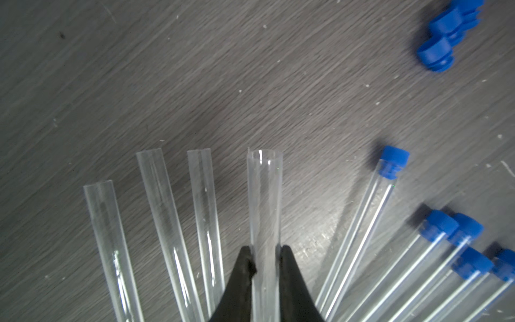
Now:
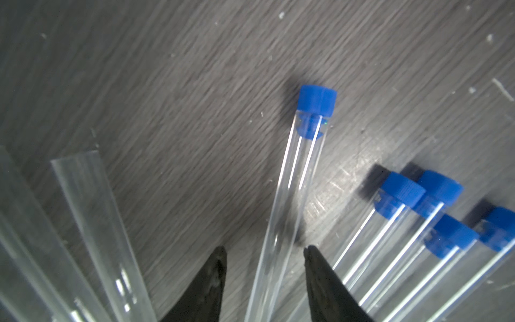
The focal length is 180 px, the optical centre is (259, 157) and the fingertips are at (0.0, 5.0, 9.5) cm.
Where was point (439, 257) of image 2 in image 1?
[464, 278]
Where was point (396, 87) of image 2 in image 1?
[440, 155]
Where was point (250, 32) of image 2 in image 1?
[358, 109]
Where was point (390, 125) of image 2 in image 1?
[434, 178]
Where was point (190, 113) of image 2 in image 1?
[311, 149]
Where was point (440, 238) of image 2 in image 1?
[466, 263]
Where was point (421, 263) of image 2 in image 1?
[449, 283]
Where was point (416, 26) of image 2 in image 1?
[455, 123]
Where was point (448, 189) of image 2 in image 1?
[474, 227]
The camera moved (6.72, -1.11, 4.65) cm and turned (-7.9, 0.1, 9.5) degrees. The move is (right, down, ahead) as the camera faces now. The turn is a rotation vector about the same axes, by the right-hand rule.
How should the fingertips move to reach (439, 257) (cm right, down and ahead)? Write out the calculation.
Same point in image 1: (464, 278)
Lens distortion: small, but non-square pixels can throw off triangulation
Depth: about 9.7 cm
Right of the camera: about 9.7 cm
Down from the camera: about 5.1 cm
From the fingertips = (right, down, depth) - fingertips = (9.7, 5.1, 9.7) - (0.0, 5.0, 9.5) = (9.7, 0.1, 0.2) cm
Between the fingers? no
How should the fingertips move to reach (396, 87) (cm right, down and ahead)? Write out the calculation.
Same point in image 1: (440, 155)
Lens distortion: small
Corrected for the turn = (440, 155) rotated by (7.9, -0.1, -9.5) degrees = (439, 99)
Shift in x = 439 - 396 = 43 px
Pixels from centre = 439 - 259 = 180 px
Depth = (focal length * move right - pixels from centre * move ahead) / shift = (180 * 6.72 - 180 * 4.65) / 43 = (1209.6 - 837) / 43 = 372.6 / 43 = 8.7 cm
Right of the camera: about 6.6 cm
Down from the camera: about -3.1 cm
From the fingertips = (right, down, depth) - fingertips = (6.6, -3.1, 8.7) - (0.0, 5.0, 9.5) = (6.6, -8.1, -0.8) cm
Between the fingers? no
